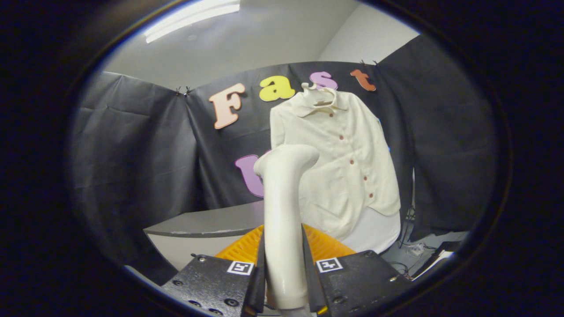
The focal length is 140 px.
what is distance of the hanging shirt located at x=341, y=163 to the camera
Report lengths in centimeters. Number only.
44
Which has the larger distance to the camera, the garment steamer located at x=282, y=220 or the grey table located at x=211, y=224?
grey table
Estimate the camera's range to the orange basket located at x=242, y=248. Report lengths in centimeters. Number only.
9
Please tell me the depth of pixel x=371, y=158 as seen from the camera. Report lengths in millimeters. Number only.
450
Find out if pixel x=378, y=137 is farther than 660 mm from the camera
No
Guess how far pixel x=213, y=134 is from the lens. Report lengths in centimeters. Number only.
81
